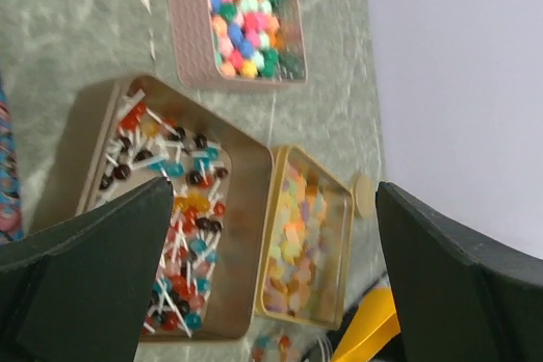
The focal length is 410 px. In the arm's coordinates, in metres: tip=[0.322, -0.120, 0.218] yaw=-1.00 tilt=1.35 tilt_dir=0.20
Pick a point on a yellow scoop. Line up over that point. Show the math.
Yellow scoop: pixel (372, 328)
Where the gripper would land: (19, 210)
Offset right in the image ≈ 0.288 m
Offset up in the image ≈ -0.094 m
Image right, in the arm's axes = (cos(yaw), sin(yaw)) = (cos(-1.00), sin(-1.00)) = (0.540, -0.841)
Image up, in the arm's axes = (-sin(yaw), cos(yaw)) = (0.841, 0.540)
Move = offset right · image right + offset up · image up = 0.288 · (0.540, -0.841) + (-0.094) · (0.841, 0.540) = (0.076, -0.293) m
Goal = tip + move = (0.322, -0.120) + (0.076, -0.293) = (0.398, -0.413) m
Distance to move = √(0.076² + (-0.293)²) = 0.303 m
Lined up before moving (within 0.02 m)? 0.303 ≥ 0.02, so no
